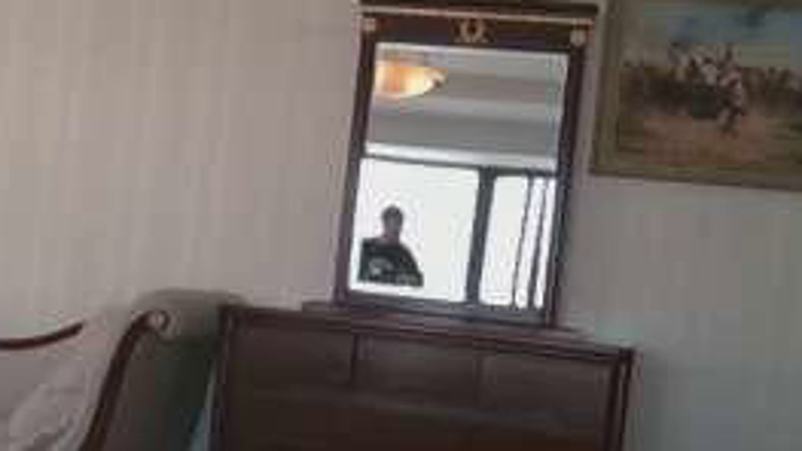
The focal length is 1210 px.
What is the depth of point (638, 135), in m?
3.619
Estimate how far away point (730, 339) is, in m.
3.585
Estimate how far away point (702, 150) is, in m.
3.584
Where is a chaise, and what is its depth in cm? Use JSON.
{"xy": [89, 403], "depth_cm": 323.4}
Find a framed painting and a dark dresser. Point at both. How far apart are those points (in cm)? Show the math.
Framed painting: at (733, 83), depth ~ 356.0 cm
Dark dresser: at (416, 415), depth ~ 329.6 cm
Offset in the image plane ~ 135.8 cm
Depth offset = 356.0 - 329.6 = 26.4 cm
Straight-line distance = sqrt(offset in the image plane**2 + depth offset**2) = sqrt(135.8**2 + 26.4**2) = 138.3 cm
